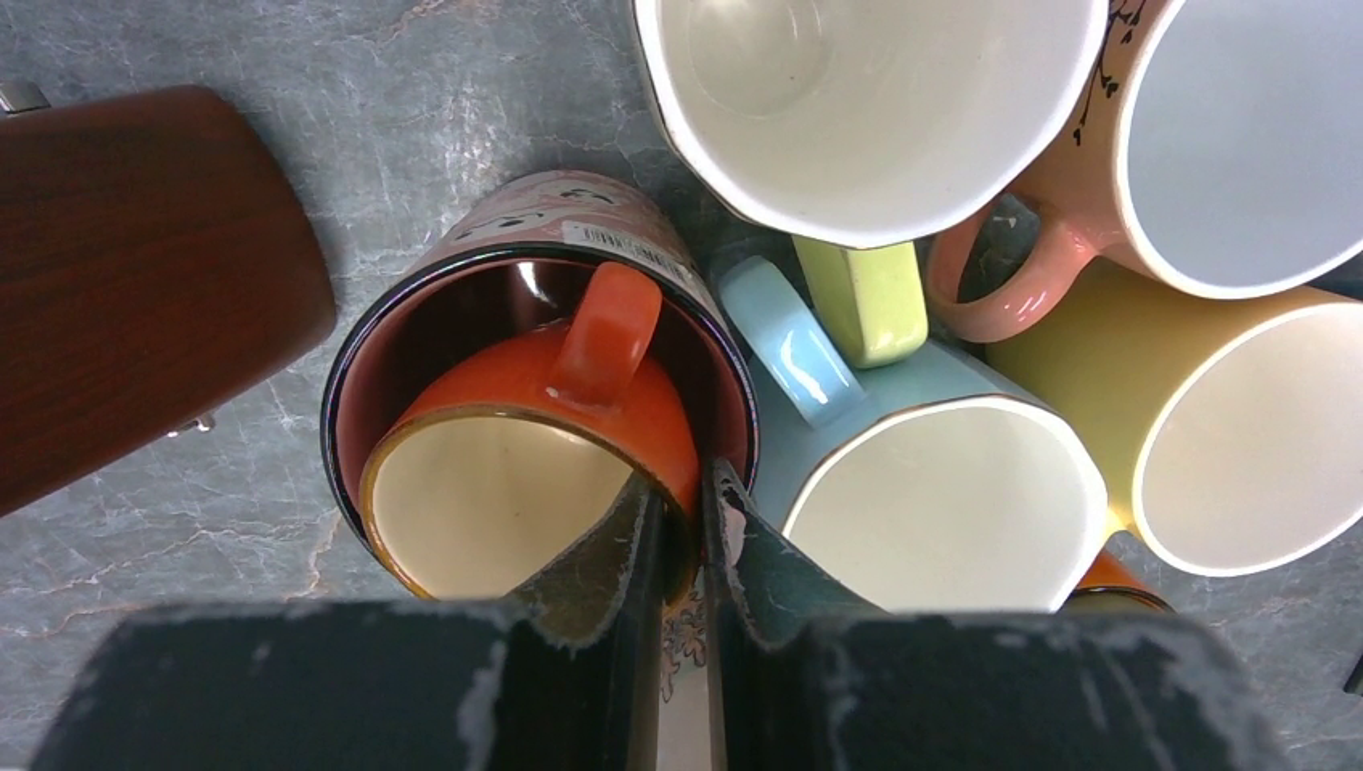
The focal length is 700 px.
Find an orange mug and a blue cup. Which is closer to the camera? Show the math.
Orange mug: pixel (503, 461), depth ≈ 15.0 cm
Blue cup: pixel (929, 485), depth ≈ 21.9 cm
Depths: 15.0 < 21.9
Closer: orange mug
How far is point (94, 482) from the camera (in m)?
0.254
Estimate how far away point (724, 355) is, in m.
0.134
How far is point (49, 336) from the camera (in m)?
0.140
